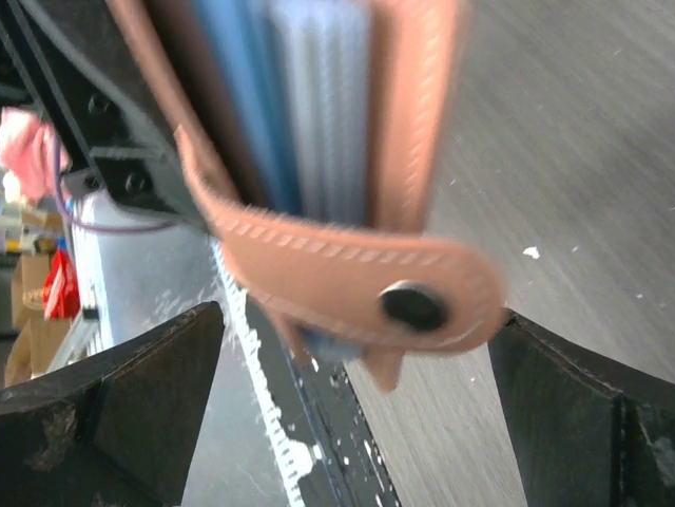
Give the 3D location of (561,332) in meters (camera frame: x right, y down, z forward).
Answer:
(0.139, 0.049, 0.273)

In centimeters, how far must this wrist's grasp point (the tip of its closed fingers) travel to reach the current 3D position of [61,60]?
12.8

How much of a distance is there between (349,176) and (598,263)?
238mm

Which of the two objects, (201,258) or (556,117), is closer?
(556,117)

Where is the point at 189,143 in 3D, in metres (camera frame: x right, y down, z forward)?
(-0.026, -0.019, 0.082)

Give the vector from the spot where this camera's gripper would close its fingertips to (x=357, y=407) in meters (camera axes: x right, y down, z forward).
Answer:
(0.012, 0.111, 0.237)

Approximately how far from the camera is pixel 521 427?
0.117 meters

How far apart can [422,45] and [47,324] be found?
323.1cm

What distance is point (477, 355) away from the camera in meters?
0.312

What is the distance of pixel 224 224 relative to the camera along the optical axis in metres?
0.079

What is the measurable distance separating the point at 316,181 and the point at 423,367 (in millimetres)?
287

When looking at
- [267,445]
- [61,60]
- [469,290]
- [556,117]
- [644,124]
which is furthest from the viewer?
[267,445]

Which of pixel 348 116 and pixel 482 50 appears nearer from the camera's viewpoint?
pixel 348 116

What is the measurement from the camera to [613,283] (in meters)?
0.255

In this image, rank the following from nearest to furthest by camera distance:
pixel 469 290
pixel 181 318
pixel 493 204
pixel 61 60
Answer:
pixel 469 290 < pixel 181 318 < pixel 61 60 < pixel 493 204

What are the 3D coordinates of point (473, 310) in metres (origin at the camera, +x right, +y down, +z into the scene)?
(0.021, 0.009, 0.069)

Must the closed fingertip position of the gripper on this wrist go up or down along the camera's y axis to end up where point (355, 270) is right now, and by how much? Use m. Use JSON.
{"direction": "up", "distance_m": 0.017}

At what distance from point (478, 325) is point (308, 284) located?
0.093 feet

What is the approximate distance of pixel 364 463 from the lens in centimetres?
37.3

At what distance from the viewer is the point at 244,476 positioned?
0.481 metres

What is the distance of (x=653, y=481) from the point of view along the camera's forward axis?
63mm

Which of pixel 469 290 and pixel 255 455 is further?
pixel 255 455

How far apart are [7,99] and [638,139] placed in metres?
0.347

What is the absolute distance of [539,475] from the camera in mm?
104

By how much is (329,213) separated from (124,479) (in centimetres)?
6.5

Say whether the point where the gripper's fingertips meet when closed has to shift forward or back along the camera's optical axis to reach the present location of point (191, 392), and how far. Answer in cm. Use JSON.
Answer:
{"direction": "back", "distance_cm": 2.4}

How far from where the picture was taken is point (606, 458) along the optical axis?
0.075m
